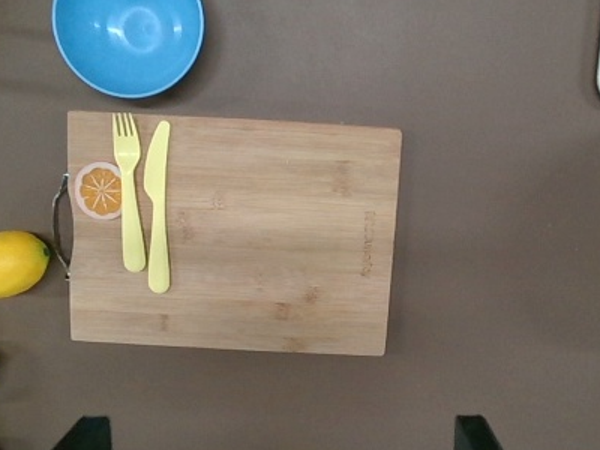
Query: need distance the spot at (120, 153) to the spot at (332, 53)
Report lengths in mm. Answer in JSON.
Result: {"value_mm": 231}
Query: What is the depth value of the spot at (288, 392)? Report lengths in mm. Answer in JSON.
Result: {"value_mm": 635}
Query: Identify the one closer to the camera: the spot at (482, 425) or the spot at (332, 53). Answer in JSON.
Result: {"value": "spot at (482, 425)"}
